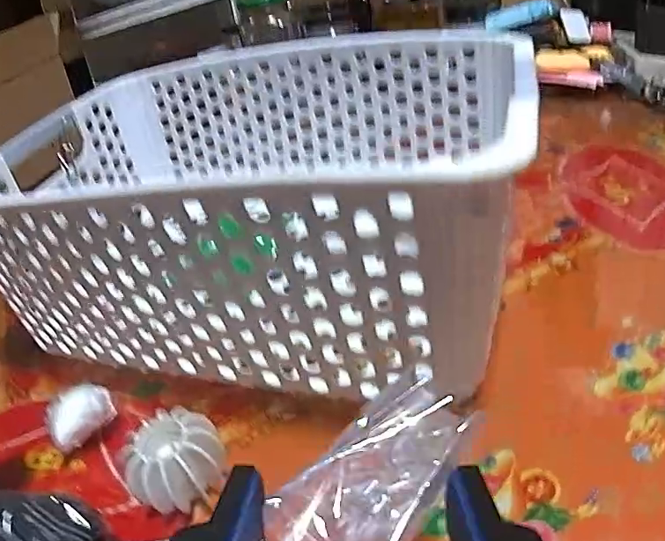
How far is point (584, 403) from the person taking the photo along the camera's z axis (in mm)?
218

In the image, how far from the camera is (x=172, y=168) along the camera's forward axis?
417mm

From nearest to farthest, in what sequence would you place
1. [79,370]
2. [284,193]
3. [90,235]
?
[284,193]
[90,235]
[79,370]

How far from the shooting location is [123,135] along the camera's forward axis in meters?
0.386

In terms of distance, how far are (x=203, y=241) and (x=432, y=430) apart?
0.099 m

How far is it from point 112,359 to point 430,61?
0.253m

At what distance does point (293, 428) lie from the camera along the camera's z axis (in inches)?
9.29

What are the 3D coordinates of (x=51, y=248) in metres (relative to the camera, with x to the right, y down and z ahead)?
(-0.123, -0.013, 0.215)

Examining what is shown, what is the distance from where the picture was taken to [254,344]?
217 mm

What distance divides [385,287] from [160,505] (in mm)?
122

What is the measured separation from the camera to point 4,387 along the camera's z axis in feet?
0.980

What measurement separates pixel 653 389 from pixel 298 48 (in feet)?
0.955

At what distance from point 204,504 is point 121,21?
0.644 m

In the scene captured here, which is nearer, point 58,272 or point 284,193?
point 284,193

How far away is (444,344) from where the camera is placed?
0.627ft

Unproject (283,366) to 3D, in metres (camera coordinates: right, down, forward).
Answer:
(-0.021, 0.040, 0.226)

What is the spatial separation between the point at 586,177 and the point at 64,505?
0.403 metres

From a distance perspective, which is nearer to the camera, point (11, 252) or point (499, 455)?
point (499, 455)

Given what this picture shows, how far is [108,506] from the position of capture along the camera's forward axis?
0.214m

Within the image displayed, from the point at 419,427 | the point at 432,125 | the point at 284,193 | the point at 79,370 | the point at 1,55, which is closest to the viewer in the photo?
the point at 419,427

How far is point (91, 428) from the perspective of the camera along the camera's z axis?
0.237 metres

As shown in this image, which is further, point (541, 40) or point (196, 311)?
point (541, 40)

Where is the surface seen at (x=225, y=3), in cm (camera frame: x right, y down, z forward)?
(-15.0, -37.9, 69.0)
